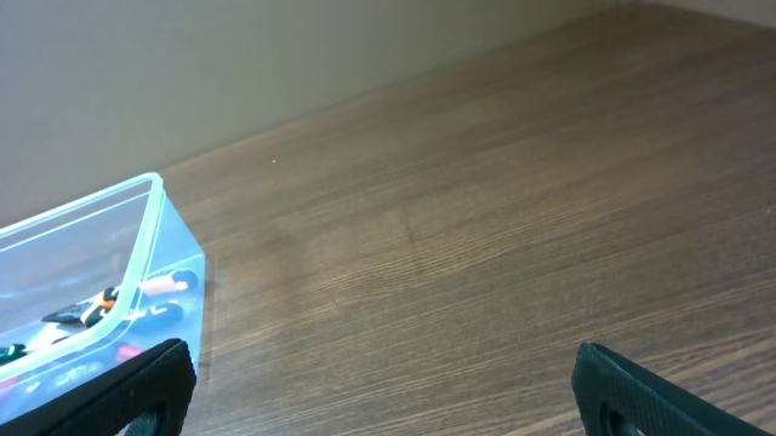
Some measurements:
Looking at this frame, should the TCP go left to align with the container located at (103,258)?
Yep
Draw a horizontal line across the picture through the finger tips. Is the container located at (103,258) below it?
Nope
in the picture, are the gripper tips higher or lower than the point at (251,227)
Lower
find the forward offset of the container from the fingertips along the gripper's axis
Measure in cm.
24.8 centimeters
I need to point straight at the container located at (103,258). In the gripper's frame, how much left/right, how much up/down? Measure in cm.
Left: 27.0 centimeters; down: 12.0 centimeters
